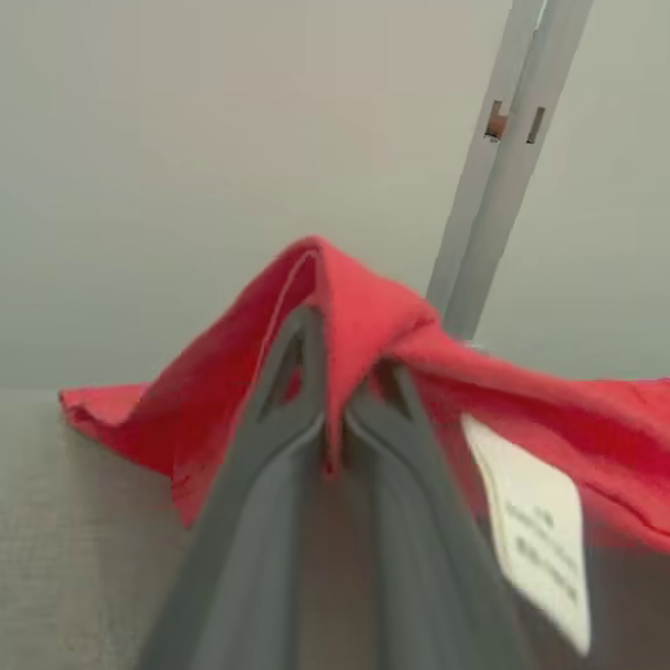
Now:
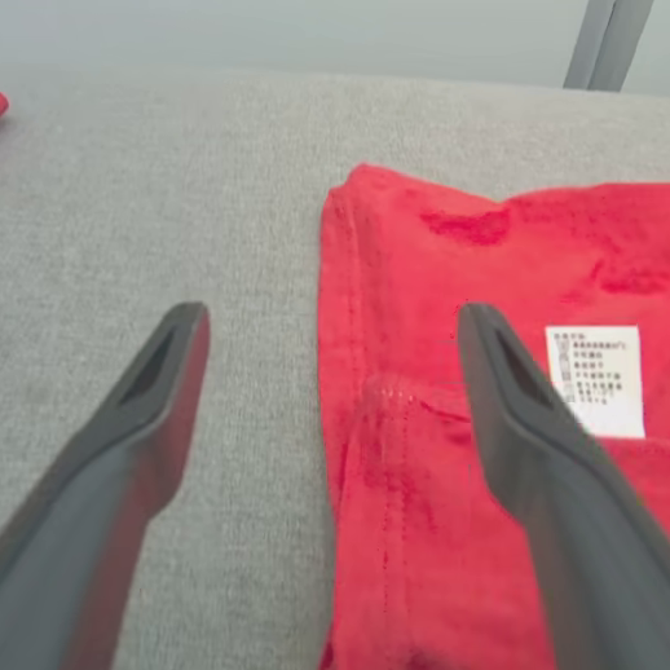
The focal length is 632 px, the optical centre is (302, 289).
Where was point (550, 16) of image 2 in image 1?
[406, 251]
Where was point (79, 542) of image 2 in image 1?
on the gripper
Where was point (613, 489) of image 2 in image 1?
on the gripper
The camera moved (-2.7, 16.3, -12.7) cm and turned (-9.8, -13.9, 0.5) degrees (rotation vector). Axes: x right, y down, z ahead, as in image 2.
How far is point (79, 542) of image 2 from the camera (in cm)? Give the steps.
In image 1: it moves with the camera, so can't triangulate
Estimated depth ~ 6.7 cm
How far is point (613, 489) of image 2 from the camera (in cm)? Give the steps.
In image 1: it moves with the camera, so can't triangulate
Estimated depth ~ 7.0 cm
